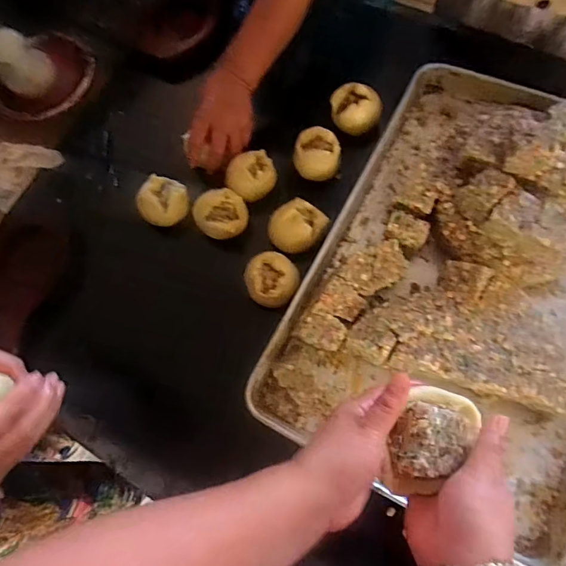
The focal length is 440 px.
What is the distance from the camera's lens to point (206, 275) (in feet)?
2.935

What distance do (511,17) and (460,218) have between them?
1.338ft

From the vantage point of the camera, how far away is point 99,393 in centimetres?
77.3

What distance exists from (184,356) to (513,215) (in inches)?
24.90

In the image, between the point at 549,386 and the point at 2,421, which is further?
the point at 549,386

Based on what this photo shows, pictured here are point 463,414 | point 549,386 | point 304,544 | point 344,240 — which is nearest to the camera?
point 304,544

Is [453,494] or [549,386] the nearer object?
[453,494]

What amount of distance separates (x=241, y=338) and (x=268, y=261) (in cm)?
36.5

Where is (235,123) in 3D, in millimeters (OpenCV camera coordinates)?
(-73, -244, 671)

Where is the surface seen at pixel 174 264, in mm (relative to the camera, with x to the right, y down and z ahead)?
(-212, -35, 853)

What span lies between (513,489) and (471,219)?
13.37 inches

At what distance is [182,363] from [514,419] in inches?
23.26

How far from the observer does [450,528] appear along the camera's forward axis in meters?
0.327

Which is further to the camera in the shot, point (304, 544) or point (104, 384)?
point (104, 384)

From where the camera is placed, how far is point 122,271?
2.587ft

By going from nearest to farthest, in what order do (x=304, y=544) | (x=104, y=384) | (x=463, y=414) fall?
(x=304, y=544) → (x=463, y=414) → (x=104, y=384)

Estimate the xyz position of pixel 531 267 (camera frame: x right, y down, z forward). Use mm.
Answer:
(326, -21, 576)

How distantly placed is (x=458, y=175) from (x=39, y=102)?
738 mm

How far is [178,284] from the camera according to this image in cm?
86.6

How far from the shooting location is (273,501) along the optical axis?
0.314 m

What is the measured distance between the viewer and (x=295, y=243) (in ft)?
2.065

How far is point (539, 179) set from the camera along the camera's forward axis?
0.556 m

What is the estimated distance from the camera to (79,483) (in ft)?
2.788
